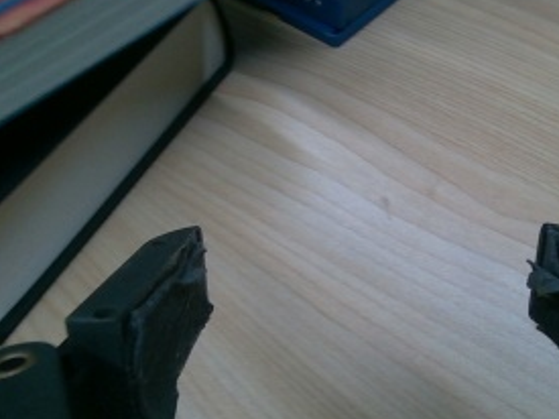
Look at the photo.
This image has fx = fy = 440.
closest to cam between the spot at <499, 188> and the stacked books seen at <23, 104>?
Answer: Pretty sure it's the stacked books seen at <23, 104>.
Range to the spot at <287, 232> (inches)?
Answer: I'd say 6 in.
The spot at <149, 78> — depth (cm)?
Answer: The camera is 17 cm from the spot at <149, 78>.
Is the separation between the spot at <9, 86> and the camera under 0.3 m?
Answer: Yes.
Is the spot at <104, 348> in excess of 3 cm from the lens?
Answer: Yes.
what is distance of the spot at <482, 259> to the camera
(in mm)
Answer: Looks like 144 mm.
